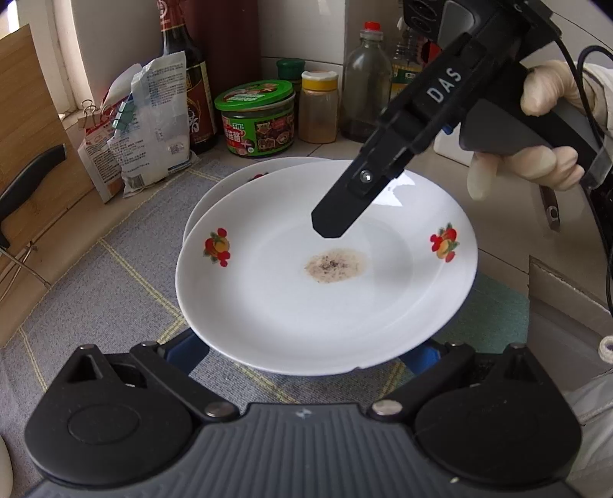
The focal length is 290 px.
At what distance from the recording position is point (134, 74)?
0.266 metres

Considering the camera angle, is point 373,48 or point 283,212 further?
point 373,48

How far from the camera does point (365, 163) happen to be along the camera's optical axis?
11.2cm

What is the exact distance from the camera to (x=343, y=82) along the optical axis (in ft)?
1.070

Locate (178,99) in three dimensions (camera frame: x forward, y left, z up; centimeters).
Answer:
(27.7, 14.9, 18.5)

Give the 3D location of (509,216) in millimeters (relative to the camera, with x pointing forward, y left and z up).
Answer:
(282, -251, 49)

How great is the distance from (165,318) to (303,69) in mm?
354

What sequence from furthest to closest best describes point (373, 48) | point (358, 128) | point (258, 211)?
point (358, 128), point (373, 48), point (258, 211)

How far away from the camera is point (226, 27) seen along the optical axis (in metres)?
0.286

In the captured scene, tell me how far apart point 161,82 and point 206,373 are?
1.012 ft

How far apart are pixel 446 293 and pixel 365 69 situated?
1.002 ft

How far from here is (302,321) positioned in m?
0.149

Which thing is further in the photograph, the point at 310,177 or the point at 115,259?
the point at 115,259

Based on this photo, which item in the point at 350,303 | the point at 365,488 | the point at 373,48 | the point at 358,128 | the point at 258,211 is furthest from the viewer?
the point at 358,128

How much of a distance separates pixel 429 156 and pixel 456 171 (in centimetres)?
4.5

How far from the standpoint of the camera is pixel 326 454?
0.153ft

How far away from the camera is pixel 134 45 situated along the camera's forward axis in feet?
0.882

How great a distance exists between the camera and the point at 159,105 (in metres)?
0.269

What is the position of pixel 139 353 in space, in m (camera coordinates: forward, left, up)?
(0.085, 0.058, -0.034)

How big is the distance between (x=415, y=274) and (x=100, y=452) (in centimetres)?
16.9

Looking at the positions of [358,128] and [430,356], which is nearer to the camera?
[430,356]

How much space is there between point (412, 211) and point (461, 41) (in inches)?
4.74

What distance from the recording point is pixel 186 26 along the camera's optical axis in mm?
257
